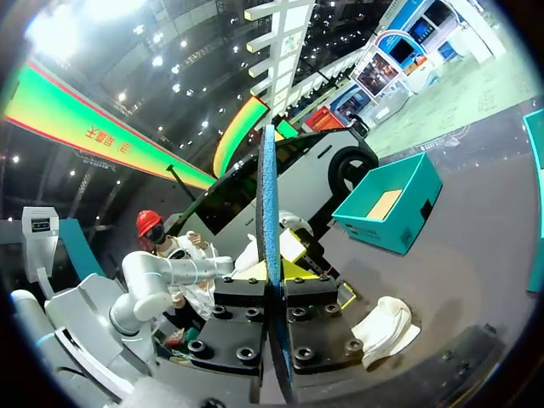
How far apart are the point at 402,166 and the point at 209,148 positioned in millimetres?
7907

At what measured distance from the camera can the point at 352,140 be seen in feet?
9.247

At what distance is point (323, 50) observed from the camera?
6002mm

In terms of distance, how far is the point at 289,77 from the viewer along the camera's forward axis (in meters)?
6.668

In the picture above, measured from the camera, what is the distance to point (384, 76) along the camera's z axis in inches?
172.82

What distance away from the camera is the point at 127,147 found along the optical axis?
4.276 metres

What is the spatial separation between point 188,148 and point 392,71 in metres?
8.582

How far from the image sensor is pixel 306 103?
23.514ft

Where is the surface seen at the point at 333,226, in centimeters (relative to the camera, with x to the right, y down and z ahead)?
(35.6, 13.6, 100.8)

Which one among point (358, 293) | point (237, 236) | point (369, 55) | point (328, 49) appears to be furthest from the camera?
point (328, 49)

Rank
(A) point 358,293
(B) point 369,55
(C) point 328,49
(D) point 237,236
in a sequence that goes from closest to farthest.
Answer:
(A) point 358,293 < (D) point 237,236 < (B) point 369,55 < (C) point 328,49

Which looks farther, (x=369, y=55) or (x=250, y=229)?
(x=369, y=55)

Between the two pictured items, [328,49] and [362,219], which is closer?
[362,219]

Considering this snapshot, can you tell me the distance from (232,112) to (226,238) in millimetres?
6280

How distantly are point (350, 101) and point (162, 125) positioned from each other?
7.512 metres

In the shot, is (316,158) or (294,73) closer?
(316,158)

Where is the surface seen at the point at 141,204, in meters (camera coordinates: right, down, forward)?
(-5.386, 0.103, 6.069)

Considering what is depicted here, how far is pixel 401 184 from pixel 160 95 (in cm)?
657.1

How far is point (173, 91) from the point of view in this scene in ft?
14.772

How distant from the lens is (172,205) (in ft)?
20.951

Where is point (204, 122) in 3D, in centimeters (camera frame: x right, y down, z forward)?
(-276.2, -329.6, 646.3)

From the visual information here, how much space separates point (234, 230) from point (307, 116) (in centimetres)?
652.4

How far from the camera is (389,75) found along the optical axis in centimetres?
414.4
